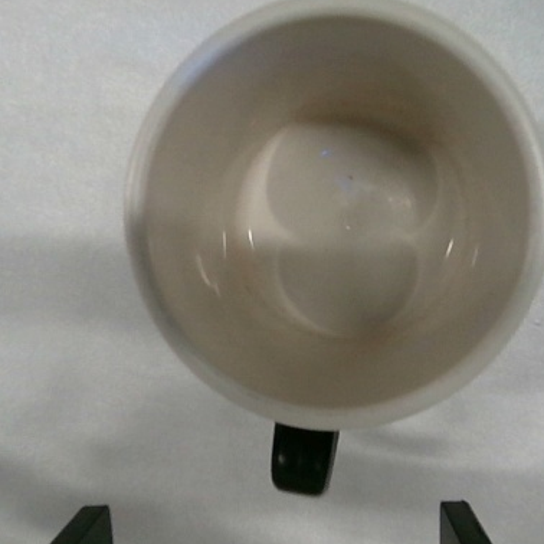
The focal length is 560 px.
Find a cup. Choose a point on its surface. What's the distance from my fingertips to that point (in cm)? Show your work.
Where the fingertips would meet: at (277, 511), depth ≈ 16.4 cm
Cup: at (337, 206), depth ≈ 20.4 cm
Ahead = object depth - fingertip depth = 20.4 - 16.4 = 4.0 cm
Right of the fingertips ≈ 1.9 cm
Down from the fingertips ≈ -9.7 cm
Distance = √(ahead² + right² + down²) = √(4.0² + 1.9² + (-9.7)²) = 10.7 cm
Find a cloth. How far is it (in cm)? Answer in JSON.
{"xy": [20, 393], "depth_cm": 22.5}
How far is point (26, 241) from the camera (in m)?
0.220
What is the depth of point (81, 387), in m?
0.222
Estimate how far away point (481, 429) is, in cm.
20.5
